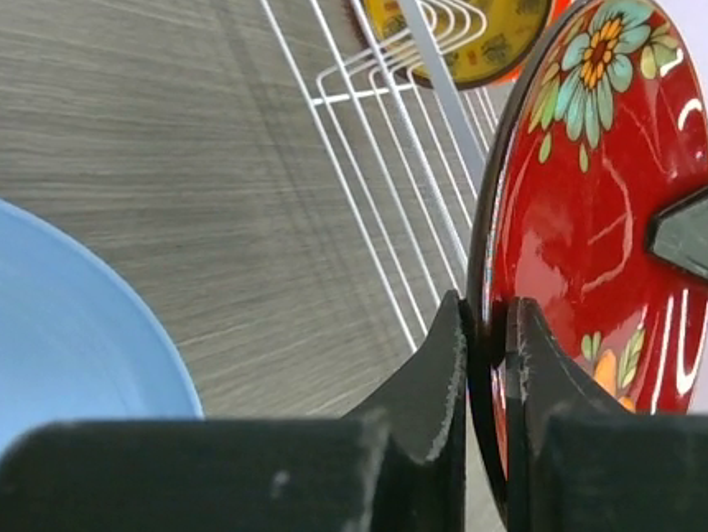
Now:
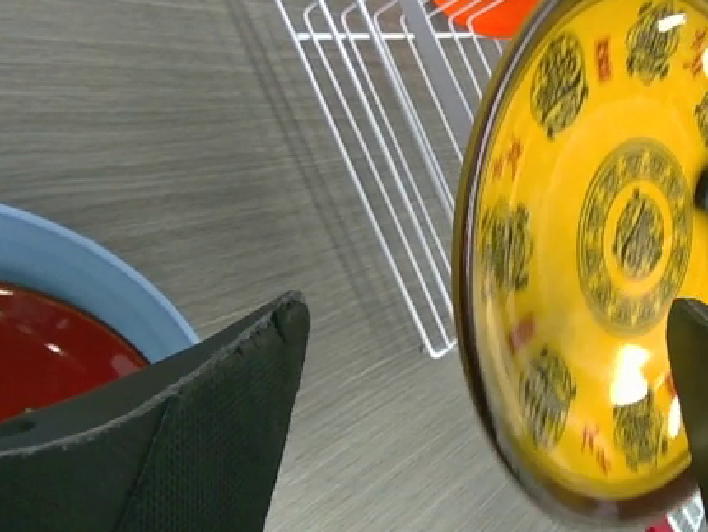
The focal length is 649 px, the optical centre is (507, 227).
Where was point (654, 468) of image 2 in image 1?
hidden
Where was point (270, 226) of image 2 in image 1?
[243, 250]
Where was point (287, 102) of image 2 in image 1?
[264, 127]
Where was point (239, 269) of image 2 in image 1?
[210, 291]
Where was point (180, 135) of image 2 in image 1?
[160, 149]
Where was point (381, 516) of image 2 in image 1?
out of view
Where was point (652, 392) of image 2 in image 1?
hidden
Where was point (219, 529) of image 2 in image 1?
on the gripper
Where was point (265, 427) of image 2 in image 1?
on the gripper
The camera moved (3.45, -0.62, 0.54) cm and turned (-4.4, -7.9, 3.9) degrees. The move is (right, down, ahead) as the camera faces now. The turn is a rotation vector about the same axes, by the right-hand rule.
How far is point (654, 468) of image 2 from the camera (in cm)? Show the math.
Same point in image 1: hidden, so can't triangulate
Depth: about 17.9 cm
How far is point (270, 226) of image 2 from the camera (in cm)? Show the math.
Same point in image 1: (243, 250)
Lens distortion: small
Without the rotation = (243, 250) rotated by (4.4, 7.9, -3.9) degrees = (343, 214)
Disparity in x = 343 - 270 = 73 px
Pixels from centre = 343 - 507 = -164 px
Depth = (focal length * move right - pixels from centre * move ahead) / disparity = (649 * 3.45 - (-164) * 0.54) / 73 = (2239.05 - (-88.56)) / 73 = 2327.61 / 73 = 31.9 cm
